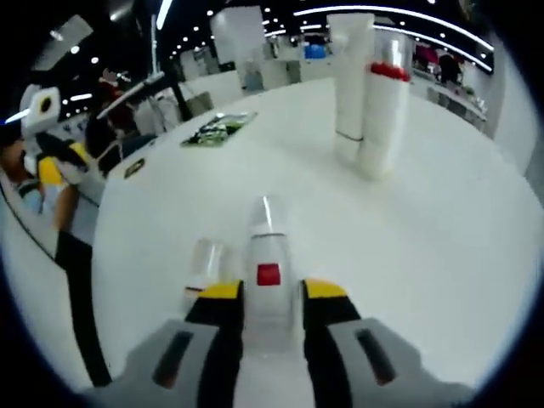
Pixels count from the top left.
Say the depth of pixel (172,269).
139 millimetres

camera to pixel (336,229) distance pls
148 millimetres

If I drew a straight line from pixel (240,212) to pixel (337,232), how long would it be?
95 millimetres

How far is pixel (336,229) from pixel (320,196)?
42 millimetres

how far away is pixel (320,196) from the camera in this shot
177 millimetres

